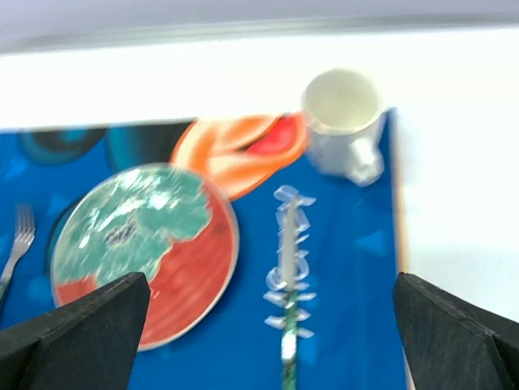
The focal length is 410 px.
(1) I'm about to grab the white cup. How wide is it? Use m.
Solution: Approx. 0.071 metres
(2) What is the direct line distance between the plate located at (157, 220) and the white cup located at (341, 105)? Use m.
Solution: Approx. 0.250 metres
(3) How far back from the lens is the white cup? Use m.
Solution: Approx. 0.443 metres
(4) length the white cup please
Use m.
Solution: Approx. 0.110 metres
